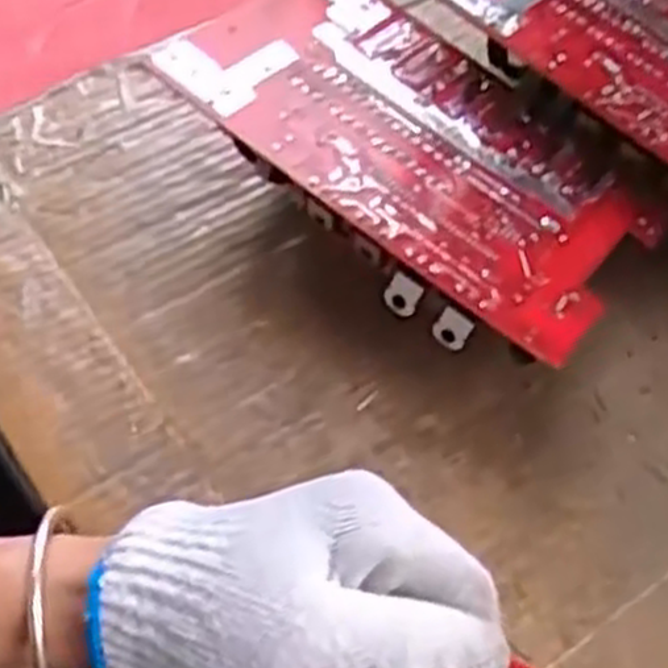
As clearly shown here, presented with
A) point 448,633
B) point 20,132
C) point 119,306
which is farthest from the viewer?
point 20,132

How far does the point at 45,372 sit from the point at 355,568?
178 mm

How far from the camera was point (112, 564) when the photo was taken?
0.957ft

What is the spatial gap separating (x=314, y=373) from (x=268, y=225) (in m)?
0.079

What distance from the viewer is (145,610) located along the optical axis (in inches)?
11.19

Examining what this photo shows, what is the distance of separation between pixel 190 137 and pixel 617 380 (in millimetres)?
219

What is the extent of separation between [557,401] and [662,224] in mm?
91

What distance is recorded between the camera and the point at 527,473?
38.5 cm

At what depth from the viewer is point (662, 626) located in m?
0.354

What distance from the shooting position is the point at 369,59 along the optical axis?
0.443 metres

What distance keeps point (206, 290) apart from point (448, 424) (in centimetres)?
11.9

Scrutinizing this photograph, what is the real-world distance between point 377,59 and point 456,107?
40 millimetres

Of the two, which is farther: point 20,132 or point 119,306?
point 20,132

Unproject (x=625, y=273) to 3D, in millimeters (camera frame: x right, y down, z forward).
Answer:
(121, -25, 419)

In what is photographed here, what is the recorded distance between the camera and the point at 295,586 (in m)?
0.273

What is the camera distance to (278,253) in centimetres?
44.1

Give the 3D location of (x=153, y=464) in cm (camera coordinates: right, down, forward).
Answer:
(-6.9, 5.0, 38.4)

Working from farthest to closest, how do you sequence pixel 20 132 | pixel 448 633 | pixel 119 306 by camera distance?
1. pixel 20 132
2. pixel 119 306
3. pixel 448 633

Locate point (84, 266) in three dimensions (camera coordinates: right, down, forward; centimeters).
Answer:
(-10.5, -2.8, 43.2)

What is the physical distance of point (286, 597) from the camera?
272 millimetres

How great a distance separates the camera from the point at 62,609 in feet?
0.973
